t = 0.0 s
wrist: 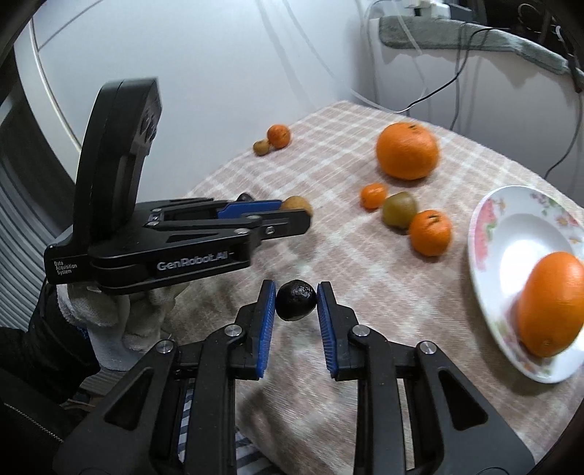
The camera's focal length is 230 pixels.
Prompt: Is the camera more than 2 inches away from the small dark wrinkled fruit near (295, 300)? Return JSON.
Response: {"estimate": true}

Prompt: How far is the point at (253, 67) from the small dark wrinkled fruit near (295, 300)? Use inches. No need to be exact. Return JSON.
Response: {"estimate_in": 15}

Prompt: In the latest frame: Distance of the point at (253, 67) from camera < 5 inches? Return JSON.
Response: {"estimate": false}

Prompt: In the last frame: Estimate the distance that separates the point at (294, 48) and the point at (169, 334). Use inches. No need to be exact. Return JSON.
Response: {"estimate_in": 19}

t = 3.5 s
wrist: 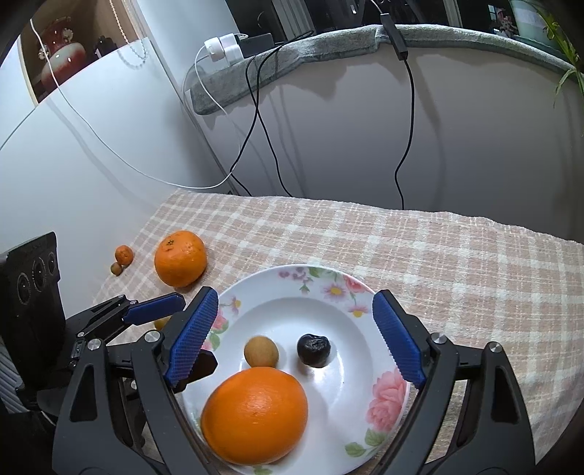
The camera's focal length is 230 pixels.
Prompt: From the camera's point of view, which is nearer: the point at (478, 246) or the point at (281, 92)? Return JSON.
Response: {"estimate": "point at (478, 246)"}

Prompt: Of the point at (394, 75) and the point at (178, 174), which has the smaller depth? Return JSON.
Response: {"estimate": "point at (394, 75)"}

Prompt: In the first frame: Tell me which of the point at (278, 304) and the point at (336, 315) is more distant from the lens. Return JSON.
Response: {"estimate": "point at (278, 304)"}

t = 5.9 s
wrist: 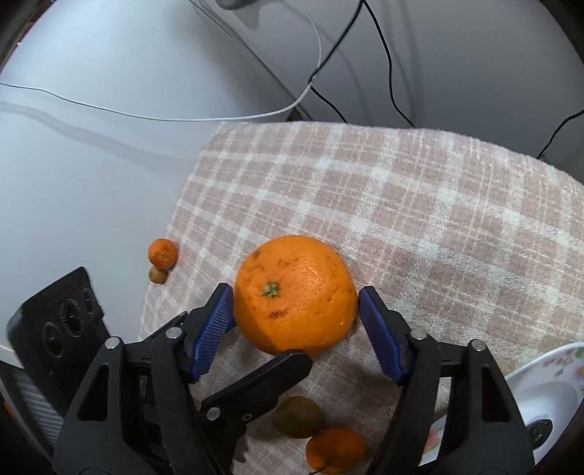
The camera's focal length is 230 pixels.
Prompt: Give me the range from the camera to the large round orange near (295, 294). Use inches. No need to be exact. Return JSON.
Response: {"estimate_in": 4}

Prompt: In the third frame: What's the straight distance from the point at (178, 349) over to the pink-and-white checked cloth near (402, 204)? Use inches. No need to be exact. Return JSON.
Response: {"estimate_in": 6}

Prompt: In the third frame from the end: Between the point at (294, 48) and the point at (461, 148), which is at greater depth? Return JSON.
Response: {"estimate": "point at (294, 48)"}

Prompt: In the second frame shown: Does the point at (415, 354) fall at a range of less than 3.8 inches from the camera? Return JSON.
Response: {"estimate": true}

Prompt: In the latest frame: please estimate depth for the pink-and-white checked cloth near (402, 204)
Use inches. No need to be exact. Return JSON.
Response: {"estimate_in": 5}

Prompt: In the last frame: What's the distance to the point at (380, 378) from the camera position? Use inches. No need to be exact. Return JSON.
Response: {"estimate_in": 4}

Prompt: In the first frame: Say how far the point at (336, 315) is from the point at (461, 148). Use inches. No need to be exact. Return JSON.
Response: {"estimate_in": 12}

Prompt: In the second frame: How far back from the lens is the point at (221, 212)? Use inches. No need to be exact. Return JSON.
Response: {"estimate_in": 13}

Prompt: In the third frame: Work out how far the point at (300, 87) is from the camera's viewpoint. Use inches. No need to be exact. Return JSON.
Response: {"estimate_in": 14}

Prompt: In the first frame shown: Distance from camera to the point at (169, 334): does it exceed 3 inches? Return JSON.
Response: {"estimate": true}

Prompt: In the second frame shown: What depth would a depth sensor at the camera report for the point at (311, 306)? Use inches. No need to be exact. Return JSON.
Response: {"estimate_in": 7}

